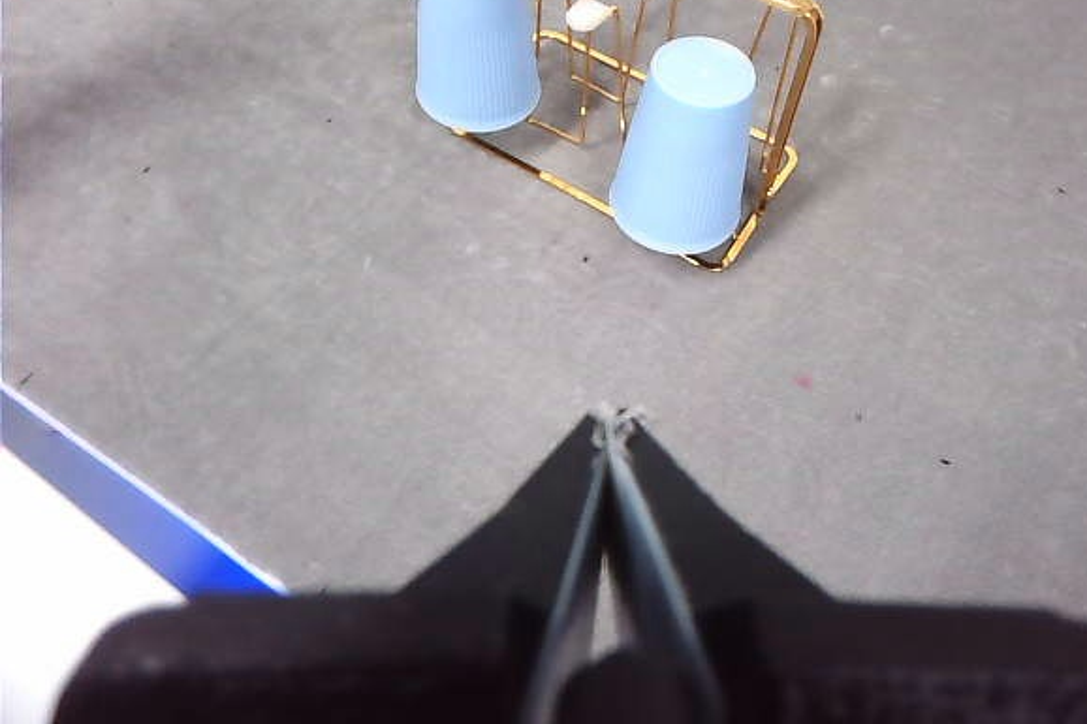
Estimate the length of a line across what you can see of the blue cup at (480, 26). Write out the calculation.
Actual size ≈ 6.4 cm
Opposite edges: (418, 26), (533, 26)
Apparent size = 533 - 418 = 115 px
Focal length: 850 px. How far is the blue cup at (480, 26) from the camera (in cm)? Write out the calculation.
Depth = focal length · actual size / apparent size = 850 · 6.4 / 115 = 47.3 cm
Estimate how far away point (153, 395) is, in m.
0.48
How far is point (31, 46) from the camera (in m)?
0.62
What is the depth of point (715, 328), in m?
0.53
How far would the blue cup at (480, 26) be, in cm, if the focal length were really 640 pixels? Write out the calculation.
Depth = focal length · actual size / apparent size = 640 · 6.4 / 115 = 35.6 cm
